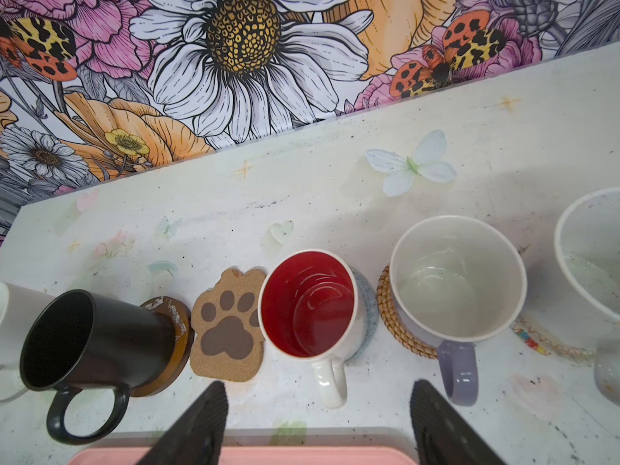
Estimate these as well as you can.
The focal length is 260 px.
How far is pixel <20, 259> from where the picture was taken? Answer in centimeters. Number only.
48.2
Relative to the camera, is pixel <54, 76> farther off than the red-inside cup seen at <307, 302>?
Yes.
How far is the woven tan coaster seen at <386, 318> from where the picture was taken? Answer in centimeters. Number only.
26.0
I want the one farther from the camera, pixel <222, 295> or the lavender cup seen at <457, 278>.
pixel <222, 295>
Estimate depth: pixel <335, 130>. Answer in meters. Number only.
0.400
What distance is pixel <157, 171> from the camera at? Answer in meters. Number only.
0.482
